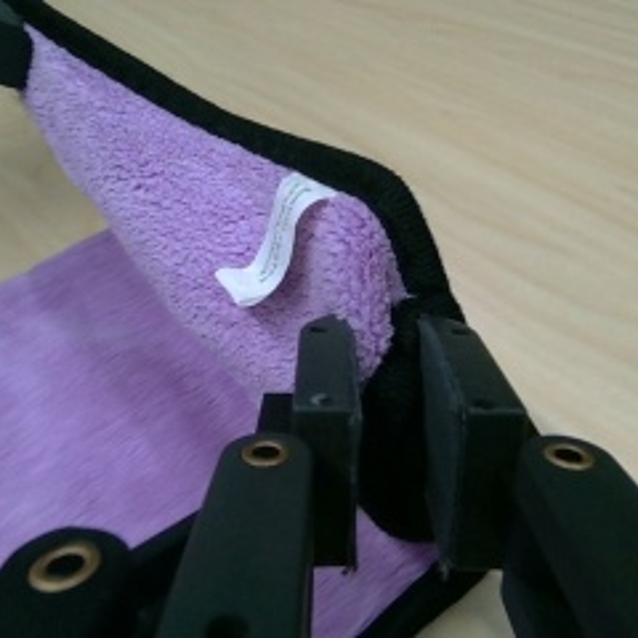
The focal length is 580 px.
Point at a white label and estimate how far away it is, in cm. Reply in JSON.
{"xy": [272, 243], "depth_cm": 11.7}
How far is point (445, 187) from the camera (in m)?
0.256
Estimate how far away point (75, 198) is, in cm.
28.7
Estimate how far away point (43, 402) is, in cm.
20.7
